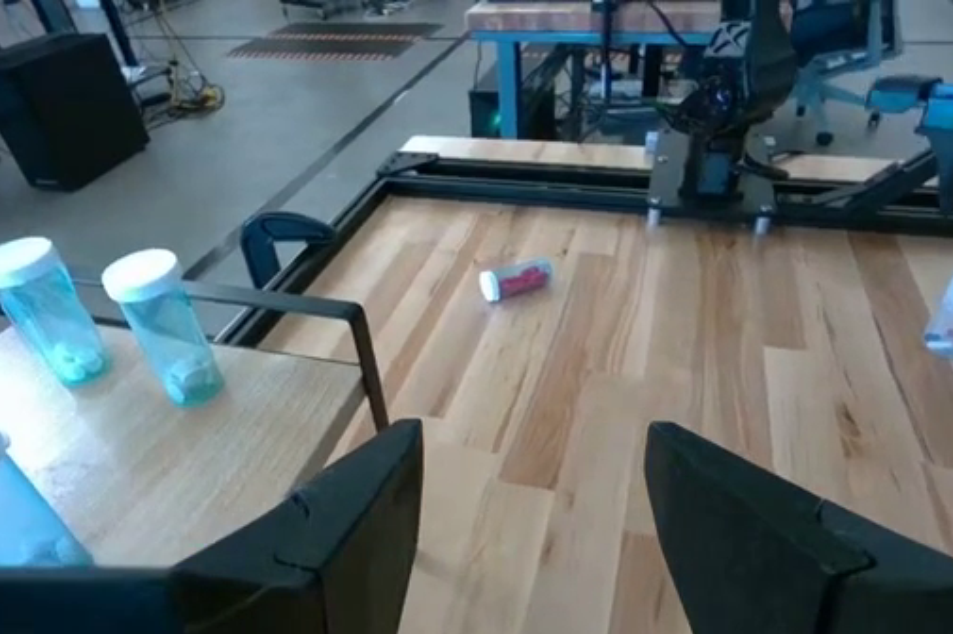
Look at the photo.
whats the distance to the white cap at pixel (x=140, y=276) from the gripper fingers It's 0.186 m.
